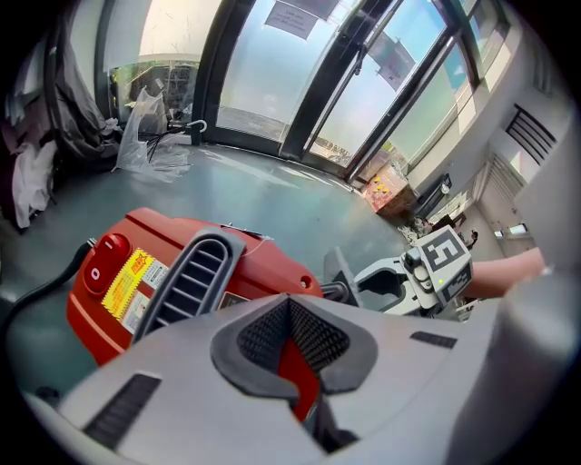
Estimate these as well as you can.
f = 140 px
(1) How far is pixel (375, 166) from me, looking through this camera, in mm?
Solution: It's about 1306 mm away.
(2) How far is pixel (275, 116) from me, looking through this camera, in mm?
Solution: It's about 856 mm away.
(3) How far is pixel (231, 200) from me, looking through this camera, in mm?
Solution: It's about 616 mm away.
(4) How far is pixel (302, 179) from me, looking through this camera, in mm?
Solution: It's about 1008 mm away.
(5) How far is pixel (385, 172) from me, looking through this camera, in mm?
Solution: It's about 1269 mm away.
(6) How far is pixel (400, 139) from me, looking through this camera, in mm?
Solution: It's about 1132 mm away.
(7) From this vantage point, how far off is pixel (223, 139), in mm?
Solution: 885 mm from the camera.
